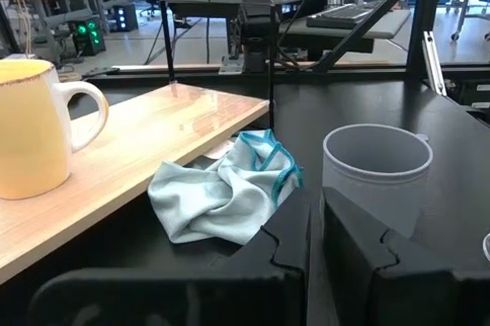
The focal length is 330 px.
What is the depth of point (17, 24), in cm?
447.5
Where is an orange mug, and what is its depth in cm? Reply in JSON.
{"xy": [17, 147], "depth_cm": 25.6}
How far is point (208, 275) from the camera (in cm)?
3.5
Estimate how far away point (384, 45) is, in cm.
103.7
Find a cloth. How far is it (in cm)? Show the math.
Location: (216, 202)
Opposite edges: (159, 220), (299, 167)
Size in the image = √((299 − 159)² + (220 − 167)²) = 150 px
Physical size ≈ 14.5 cm
Depth = focal length × physical size ÷ size in the image = 330 × 14.5 ÷ 150 = 31.9 cm
